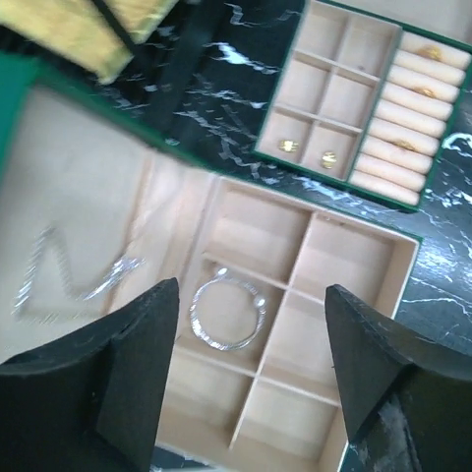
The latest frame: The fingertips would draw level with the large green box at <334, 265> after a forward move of 5 inches.
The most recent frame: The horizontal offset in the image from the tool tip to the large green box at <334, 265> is 3 inches to the right.
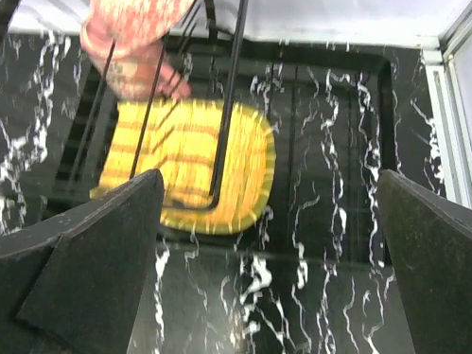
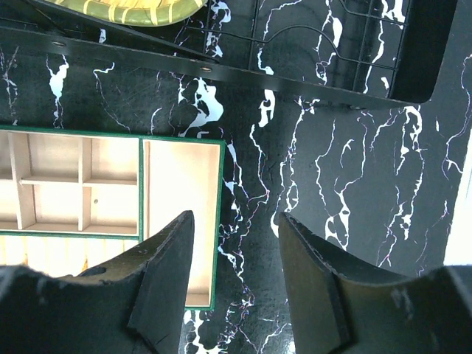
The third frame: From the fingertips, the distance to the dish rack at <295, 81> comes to 4 inches.
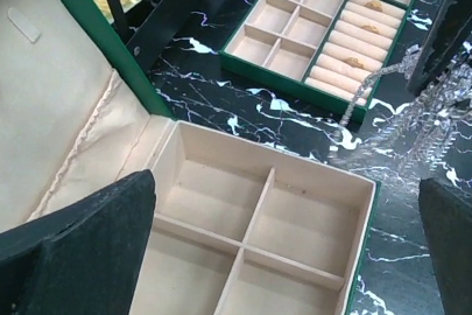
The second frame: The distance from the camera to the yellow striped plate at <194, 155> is 19 inches.
